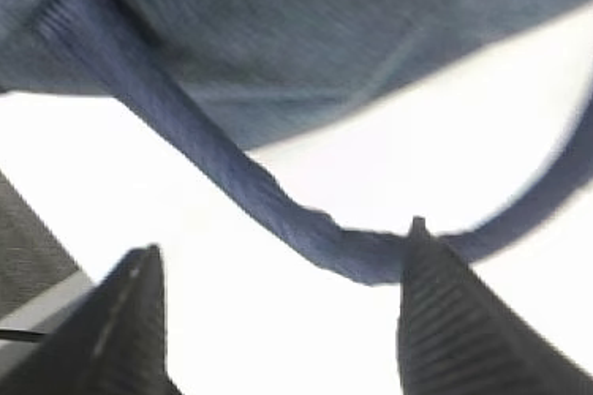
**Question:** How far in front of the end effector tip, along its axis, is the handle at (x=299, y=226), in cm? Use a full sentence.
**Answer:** Along the gripper's pointing direction, the handle at (x=299, y=226) lies ahead of the fingertips by 4.9 centimetres.

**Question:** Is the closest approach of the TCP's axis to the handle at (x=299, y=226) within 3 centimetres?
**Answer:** Yes

